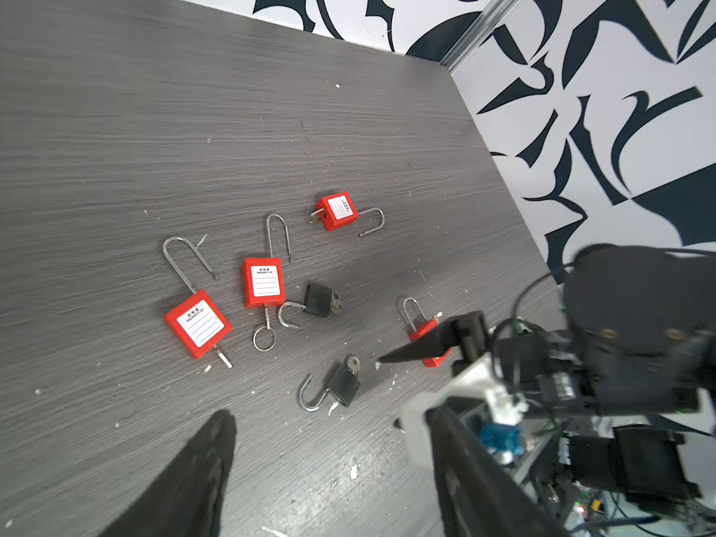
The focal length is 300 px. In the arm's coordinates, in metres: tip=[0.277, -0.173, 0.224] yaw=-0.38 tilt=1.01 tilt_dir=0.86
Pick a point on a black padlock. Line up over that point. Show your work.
Black padlock: pixel (344, 384)
Where the gripper would land: (215, 421)
Offset right in the image ~ 0.126 m
Offset up in the image ~ 0.032 m
Image right, in the arm's axes = (cos(yaw), sin(yaw)) = (cos(-0.38), sin(-0.38)) = (0.929, -0.371)
Image up, in the arm's axes = (-sin(yaw), cos(yaw)) = (0.371, 0.929)
Move = offset right * image right + offset up * image up = 0.126 * (0.929, -0.371) + 0.032 * (0.371, 0.929) = (0.129, -0.017) m
Target = tip + move = (0.277, -0.173) + (0.129, -0.017) = (0.406, -0.190) m
Distance to move = sqrt(0.129**2 + (-0.017)**2) = 0.130 m
Lined up already (within 0.02 m)? 0.130 >= 0.02, so no
